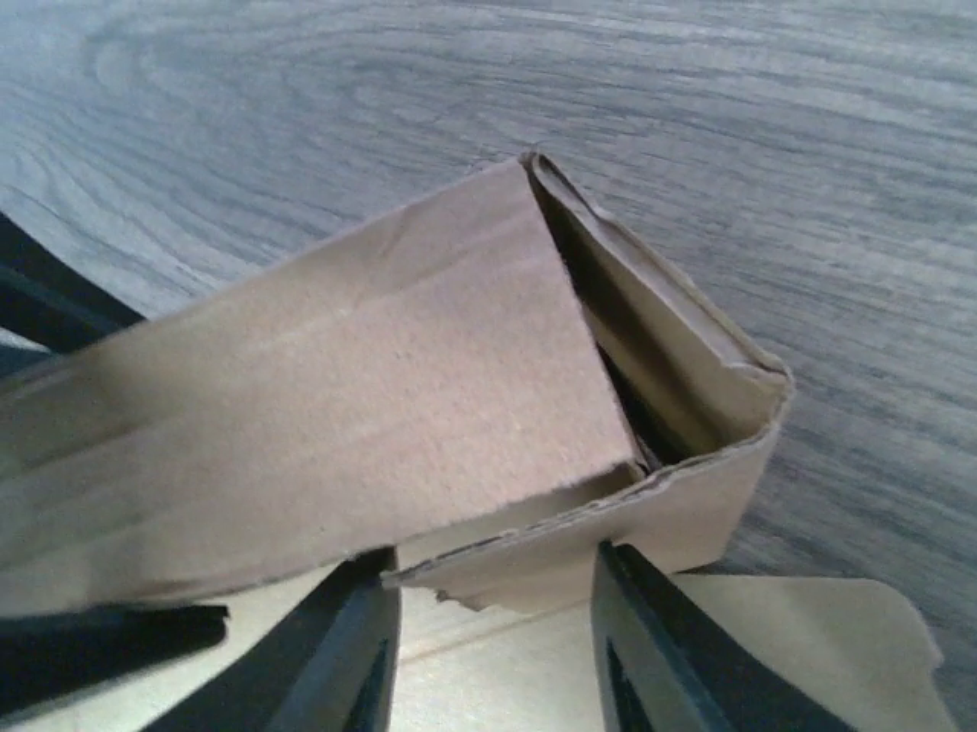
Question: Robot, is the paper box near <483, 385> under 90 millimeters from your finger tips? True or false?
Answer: true

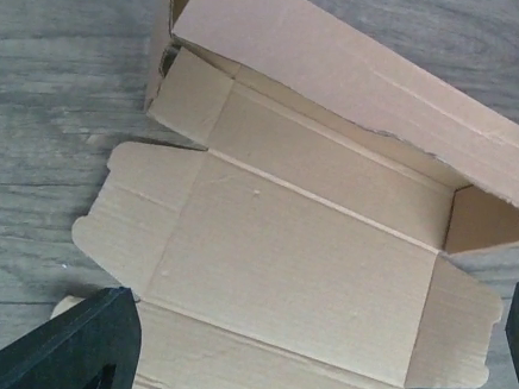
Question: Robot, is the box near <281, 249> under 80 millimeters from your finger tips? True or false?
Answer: false

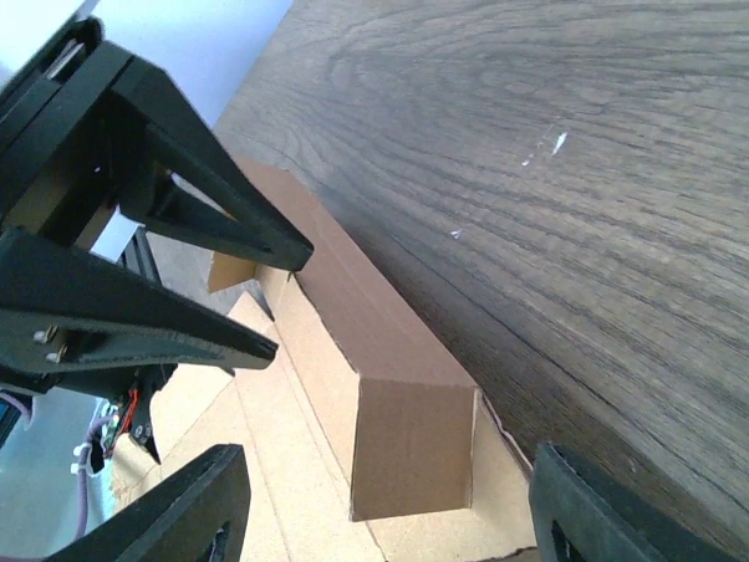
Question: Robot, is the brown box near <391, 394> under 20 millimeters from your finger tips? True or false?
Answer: false

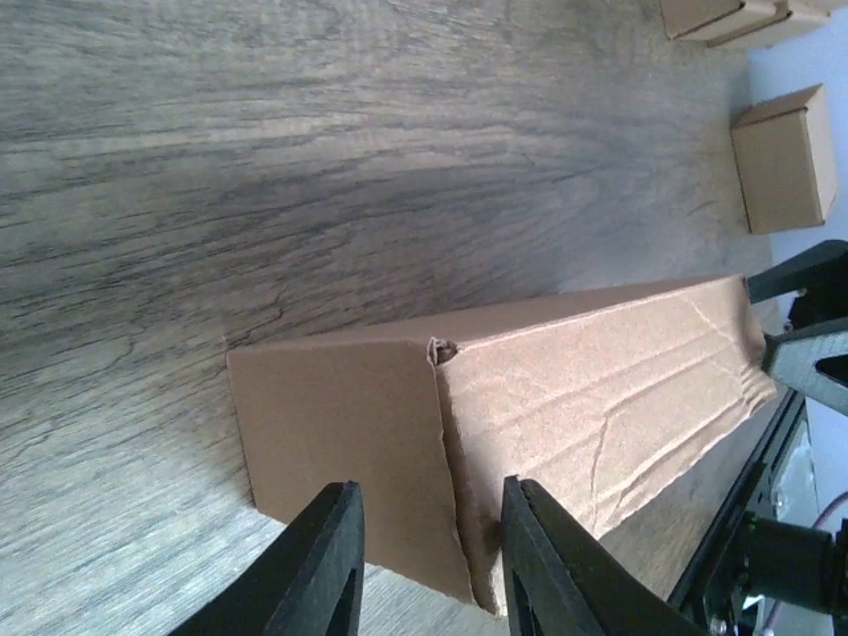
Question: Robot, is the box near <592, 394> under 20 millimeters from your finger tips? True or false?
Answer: false

